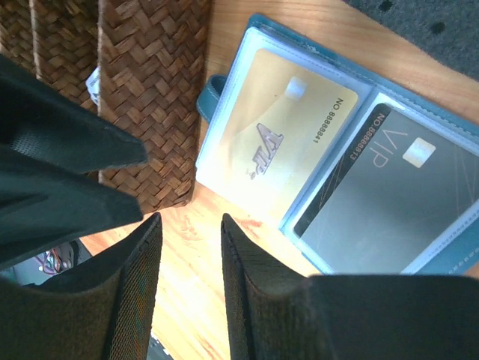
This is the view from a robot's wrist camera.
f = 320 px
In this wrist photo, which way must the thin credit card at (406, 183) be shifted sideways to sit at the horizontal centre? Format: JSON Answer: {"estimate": "left"}
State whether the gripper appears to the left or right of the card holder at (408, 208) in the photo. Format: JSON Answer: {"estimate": "left"}
